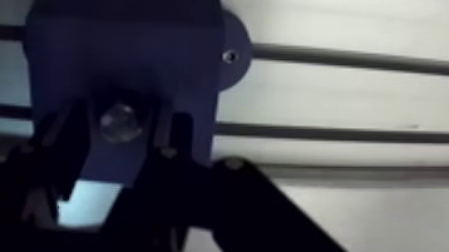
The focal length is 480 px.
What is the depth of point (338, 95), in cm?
26.9
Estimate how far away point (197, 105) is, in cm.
18.1
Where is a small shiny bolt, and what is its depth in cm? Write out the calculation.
Position in the image: (119, 123)
Endpoints: (110, 108), (127, 141)
Apparent size = sqrt((127 - 110)**2 + (141 - 108)**2) = 37 px
Actual size ~ 1.4 cm
Distance from the camera = focal length * actual size / apparent size = 480 * 1.4 / 37 = 18.2 cm
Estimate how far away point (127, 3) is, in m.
0.19
